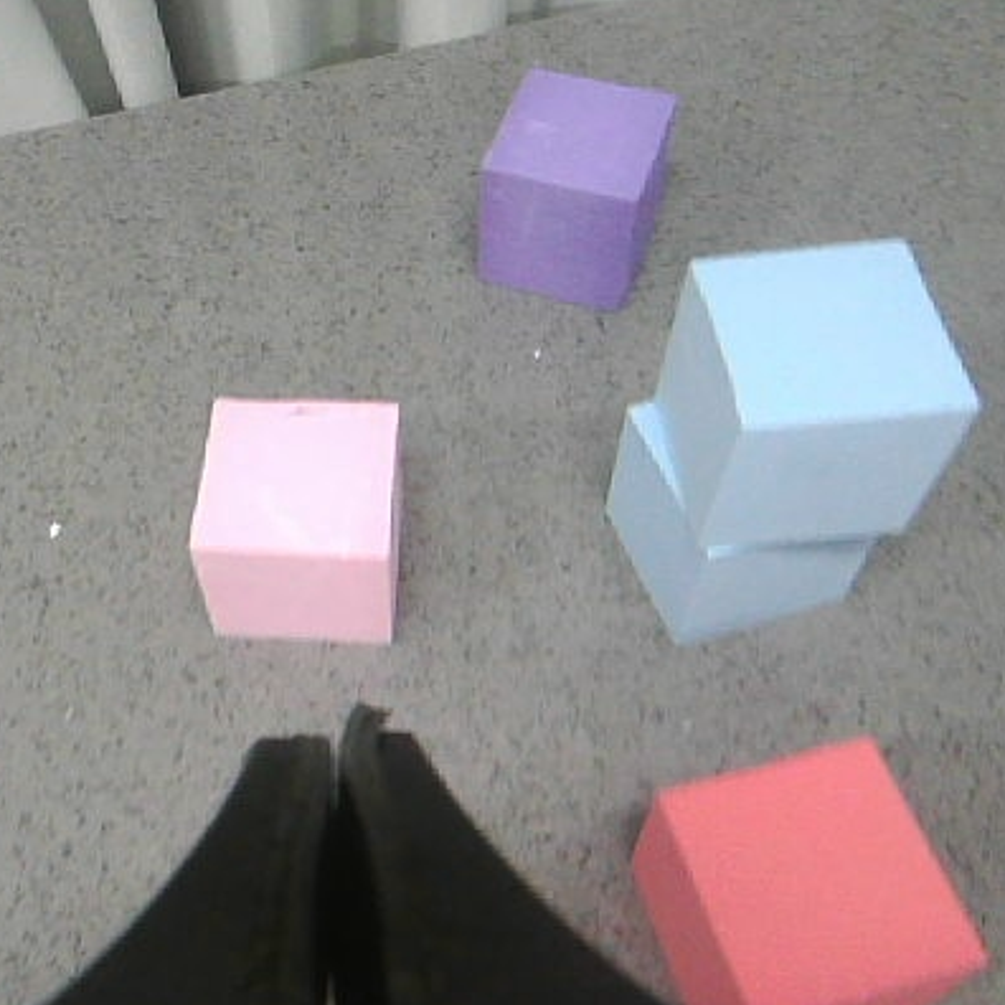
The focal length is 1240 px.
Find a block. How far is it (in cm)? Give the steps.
Pixel: (813, 922)
Edge pixels: (664, 948), (930, 848)
Span in the image = sqrt((930 - 664)**2 + (948 - 848)**2) = 284 px
Physical span ~ 7.6 cm
Distance = focal length * physical span / span in the image = 1240 * 7.6 / 284 = 33.2 cm
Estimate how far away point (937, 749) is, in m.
0.391
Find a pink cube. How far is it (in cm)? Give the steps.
Pixel: (293, 534)
Edge pixels: (290, 639), (301, 403)
Span in the image = sqrt((301 - 290)**2 + (639 - 403)**2) = 236 px
Physical span ~ 7.9 cm
Distance = focal length * physical span / span in the image = 1240 * 7.9 / 236 = 41.5 cm
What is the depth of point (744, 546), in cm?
36.9
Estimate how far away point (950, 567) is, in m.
0.425
